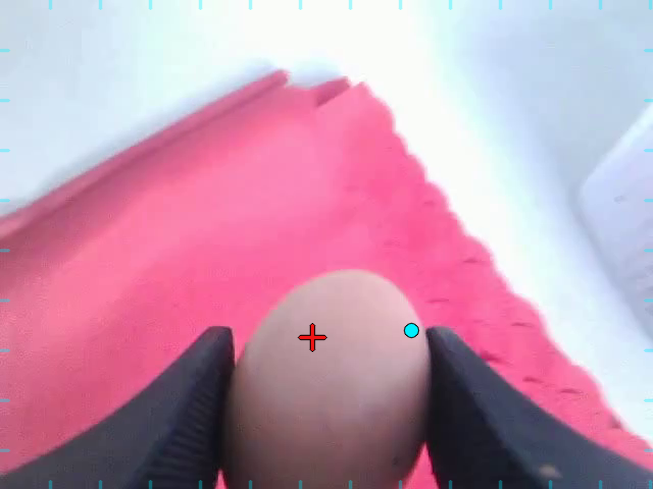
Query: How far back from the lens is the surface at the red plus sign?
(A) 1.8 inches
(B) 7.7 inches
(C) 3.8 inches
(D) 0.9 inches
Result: (C) 3.8 inches
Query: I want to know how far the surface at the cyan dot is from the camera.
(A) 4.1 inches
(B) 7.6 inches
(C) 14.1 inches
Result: (A) 4.1 inches
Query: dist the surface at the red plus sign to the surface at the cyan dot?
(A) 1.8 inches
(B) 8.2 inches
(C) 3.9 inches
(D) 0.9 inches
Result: (D) 0.9 inches
